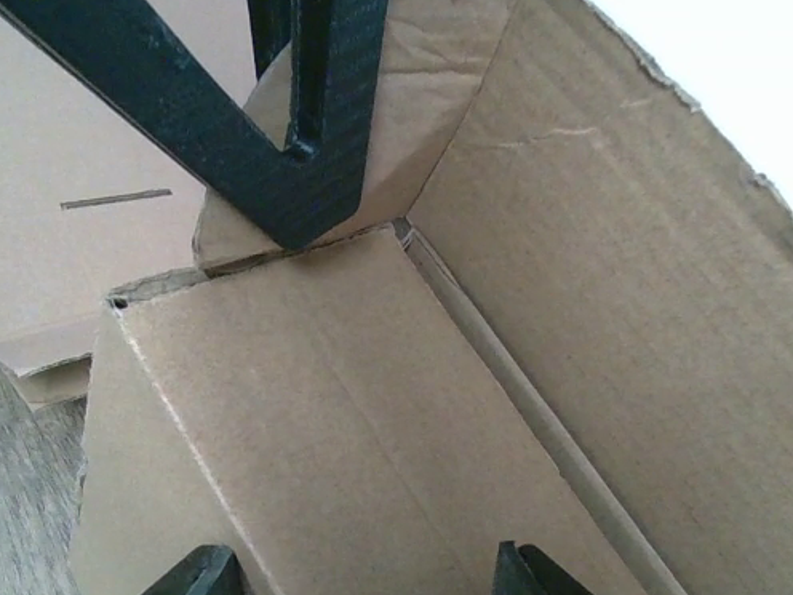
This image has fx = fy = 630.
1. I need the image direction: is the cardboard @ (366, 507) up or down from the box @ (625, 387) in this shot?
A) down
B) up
A) down
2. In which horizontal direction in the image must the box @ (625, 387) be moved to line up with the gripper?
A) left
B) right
A) left
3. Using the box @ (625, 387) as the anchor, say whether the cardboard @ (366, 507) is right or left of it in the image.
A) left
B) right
A) left
